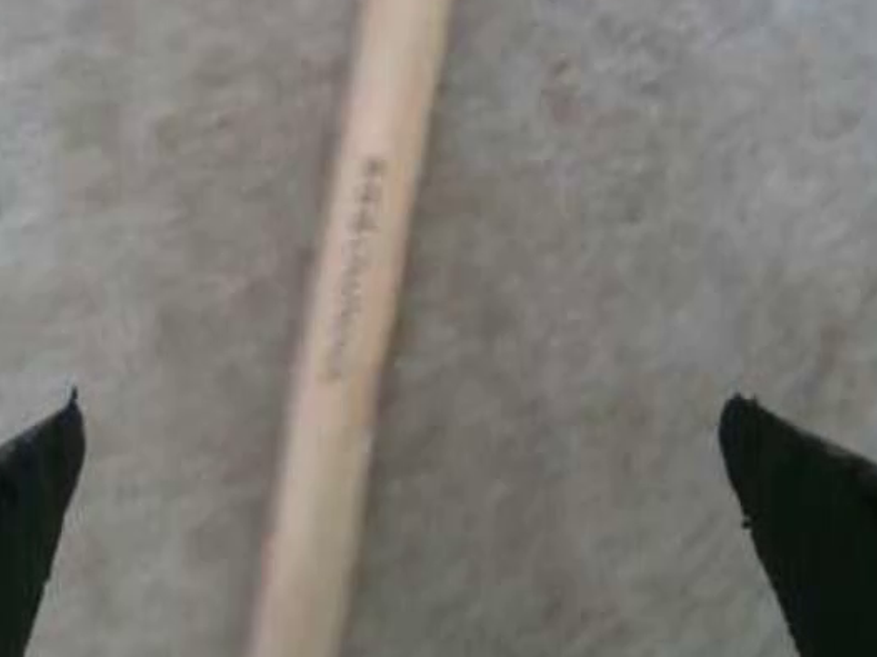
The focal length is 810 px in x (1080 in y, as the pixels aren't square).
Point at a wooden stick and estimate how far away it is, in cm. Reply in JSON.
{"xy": [340, 390], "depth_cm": 16.3}
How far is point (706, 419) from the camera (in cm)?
15.8
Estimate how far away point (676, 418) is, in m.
0.159
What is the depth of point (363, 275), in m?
0.162
